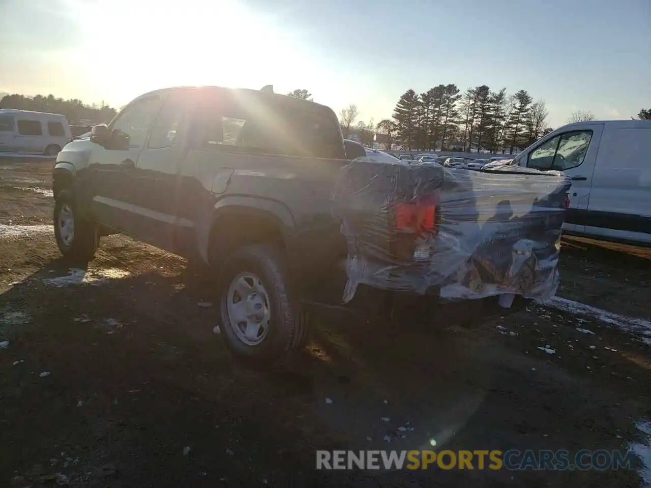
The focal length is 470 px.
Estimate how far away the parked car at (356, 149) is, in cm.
550.8
